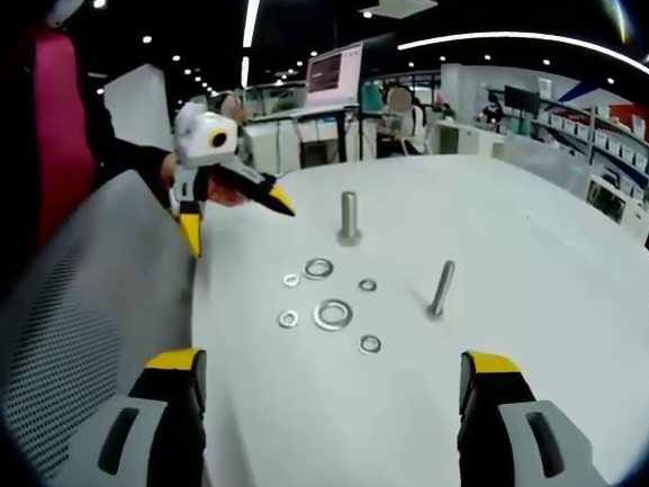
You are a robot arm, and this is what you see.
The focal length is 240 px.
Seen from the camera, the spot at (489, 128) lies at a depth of 312cm.
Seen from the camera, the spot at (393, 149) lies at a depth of 213cm.
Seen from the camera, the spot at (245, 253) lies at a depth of 31cm.
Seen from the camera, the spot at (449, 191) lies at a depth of 48cm.
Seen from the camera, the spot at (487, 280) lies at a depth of 23cm.
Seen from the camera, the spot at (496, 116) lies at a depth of 294cm.
